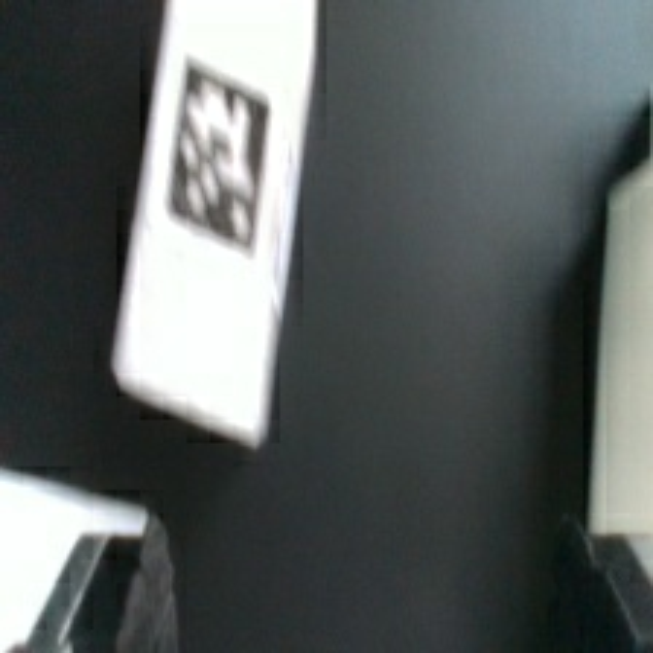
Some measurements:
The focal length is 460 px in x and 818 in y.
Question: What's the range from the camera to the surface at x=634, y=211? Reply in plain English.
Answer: Roughly 13.0cm from the viewpoint.

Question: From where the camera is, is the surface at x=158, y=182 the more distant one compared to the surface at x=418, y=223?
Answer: no

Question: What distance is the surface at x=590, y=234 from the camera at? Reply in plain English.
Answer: About 13.9cm.

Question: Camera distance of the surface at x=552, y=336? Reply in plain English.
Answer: Its depth is about 13.7cm.

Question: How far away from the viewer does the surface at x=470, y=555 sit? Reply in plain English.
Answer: That's 13.2cm.

